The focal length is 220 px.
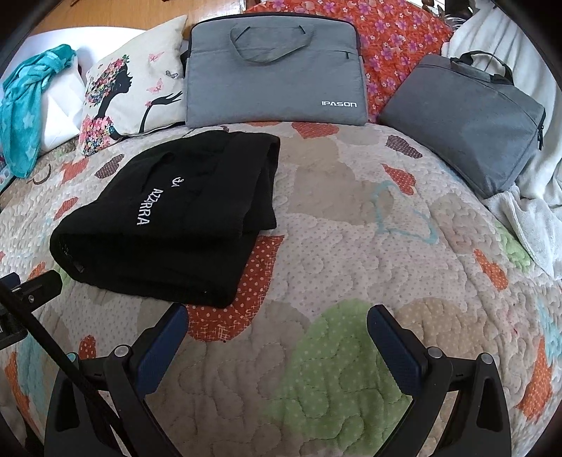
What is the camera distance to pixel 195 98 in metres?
0.350

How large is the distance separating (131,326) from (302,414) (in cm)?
11.9

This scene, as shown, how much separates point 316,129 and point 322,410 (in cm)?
38.3

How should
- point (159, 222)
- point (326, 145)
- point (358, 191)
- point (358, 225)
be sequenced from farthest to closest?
point (326, 145)
point (358, 191)
point (358, 225)
point (159, 222)

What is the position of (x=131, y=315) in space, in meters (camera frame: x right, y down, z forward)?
(-0.101, 0.051, 0.119)

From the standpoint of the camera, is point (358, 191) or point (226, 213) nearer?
point (226, 213)

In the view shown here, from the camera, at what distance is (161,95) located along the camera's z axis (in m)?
0.338

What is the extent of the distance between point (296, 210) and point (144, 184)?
133mm

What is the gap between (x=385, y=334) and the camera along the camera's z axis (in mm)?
84

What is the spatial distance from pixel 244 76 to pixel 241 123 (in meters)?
0.106

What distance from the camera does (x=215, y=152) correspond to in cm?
17.4

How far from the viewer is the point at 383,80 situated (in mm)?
374

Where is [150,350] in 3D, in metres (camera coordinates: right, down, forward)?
(-0.049, 0.041, 0.065)

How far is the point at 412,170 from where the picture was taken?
26.1 centimetres

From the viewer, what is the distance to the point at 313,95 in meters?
0.348

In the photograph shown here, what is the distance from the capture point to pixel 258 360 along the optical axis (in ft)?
0.345

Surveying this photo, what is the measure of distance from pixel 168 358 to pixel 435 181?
35.3 centimetres

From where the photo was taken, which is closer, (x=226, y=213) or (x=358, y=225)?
(x=226, y=213)

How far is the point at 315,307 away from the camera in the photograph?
128mm

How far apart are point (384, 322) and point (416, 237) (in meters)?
0.124

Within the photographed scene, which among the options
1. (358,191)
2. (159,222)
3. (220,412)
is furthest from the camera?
(358,191)

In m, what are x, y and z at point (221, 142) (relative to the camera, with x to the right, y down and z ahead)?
(-0.052, -0.093, 0.182)
